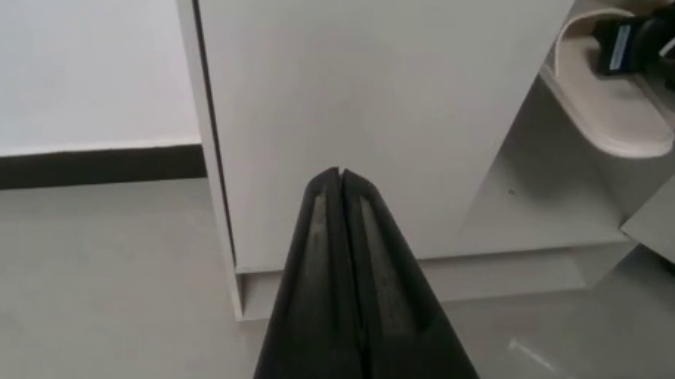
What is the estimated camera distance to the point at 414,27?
23.2 cm

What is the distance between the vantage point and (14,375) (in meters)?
0.408

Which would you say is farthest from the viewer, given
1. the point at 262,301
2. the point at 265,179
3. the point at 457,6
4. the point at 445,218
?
the point at 262,301

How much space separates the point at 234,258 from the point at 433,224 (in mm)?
149

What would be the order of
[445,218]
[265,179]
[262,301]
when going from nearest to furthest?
[265,179] < [445,218] < [262,301]

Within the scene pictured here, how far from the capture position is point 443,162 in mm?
312

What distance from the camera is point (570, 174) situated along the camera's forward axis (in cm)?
46.6

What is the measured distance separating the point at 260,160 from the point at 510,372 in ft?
1.098

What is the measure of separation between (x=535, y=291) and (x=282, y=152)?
0.348 m

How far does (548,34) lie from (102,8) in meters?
0.340

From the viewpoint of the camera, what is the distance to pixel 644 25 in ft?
0.912

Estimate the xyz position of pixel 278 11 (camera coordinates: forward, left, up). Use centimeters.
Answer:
(21.2, 2.6, 7.7)

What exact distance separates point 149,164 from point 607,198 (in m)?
0.453

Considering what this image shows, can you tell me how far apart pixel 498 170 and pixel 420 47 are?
0.823 ft

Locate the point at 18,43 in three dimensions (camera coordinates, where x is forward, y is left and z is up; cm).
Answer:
(40.2, 27.6, 12.7)

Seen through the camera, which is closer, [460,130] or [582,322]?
[460,130]

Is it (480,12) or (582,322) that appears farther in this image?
(582,322)

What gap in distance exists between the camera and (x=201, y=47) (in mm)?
217

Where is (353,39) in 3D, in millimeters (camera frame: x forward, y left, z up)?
(231, -7, 70)

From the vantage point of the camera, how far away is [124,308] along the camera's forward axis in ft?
1.487

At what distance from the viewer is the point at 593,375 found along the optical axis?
18.58 inches

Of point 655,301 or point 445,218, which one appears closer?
point 445,218

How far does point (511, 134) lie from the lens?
48.9 centimetres
